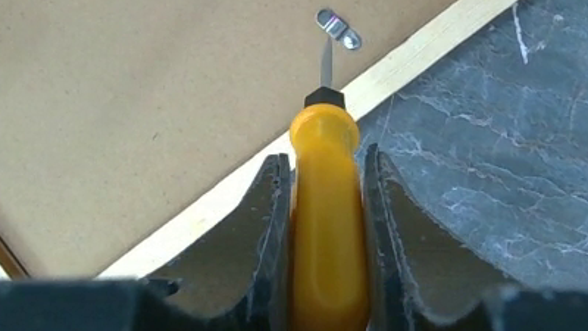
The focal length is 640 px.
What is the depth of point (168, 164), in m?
0.289
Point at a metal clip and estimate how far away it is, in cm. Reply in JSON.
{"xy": [338, 28], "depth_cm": 27.8}
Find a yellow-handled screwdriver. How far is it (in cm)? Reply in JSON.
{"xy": [327, 240], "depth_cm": 9.3}
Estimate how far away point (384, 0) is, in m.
0.276
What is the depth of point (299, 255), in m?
0.086
